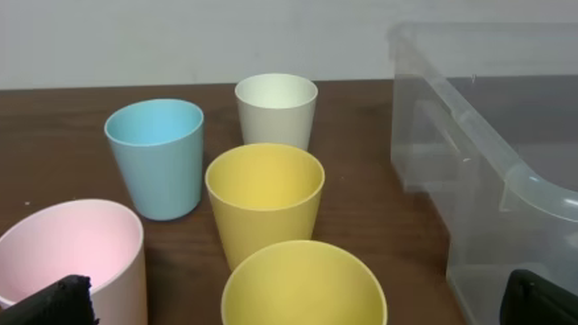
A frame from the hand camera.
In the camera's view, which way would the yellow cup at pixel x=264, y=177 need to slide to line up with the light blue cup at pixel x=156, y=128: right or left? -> left
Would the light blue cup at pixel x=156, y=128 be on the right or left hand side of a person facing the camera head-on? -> right
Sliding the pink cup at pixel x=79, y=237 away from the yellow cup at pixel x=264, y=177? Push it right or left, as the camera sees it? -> left
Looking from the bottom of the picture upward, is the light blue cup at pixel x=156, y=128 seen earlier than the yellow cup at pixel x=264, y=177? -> no
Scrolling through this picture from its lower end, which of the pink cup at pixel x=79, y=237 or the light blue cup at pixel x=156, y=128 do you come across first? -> the pink cup
